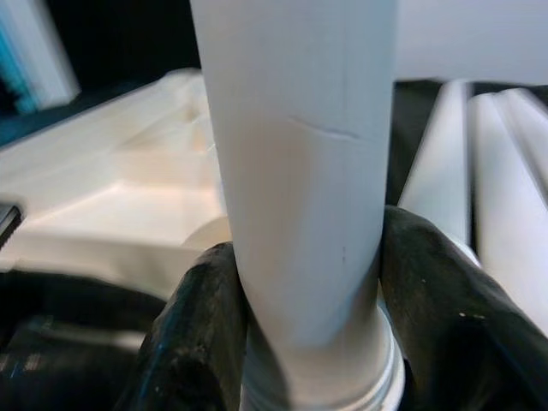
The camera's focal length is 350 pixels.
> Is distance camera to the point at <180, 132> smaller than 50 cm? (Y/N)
Y
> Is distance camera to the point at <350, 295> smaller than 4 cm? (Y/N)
N
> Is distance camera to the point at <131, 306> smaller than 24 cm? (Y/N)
Y
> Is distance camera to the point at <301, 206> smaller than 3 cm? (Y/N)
N
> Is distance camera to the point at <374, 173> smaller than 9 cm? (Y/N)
Y
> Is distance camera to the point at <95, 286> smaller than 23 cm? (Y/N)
Y
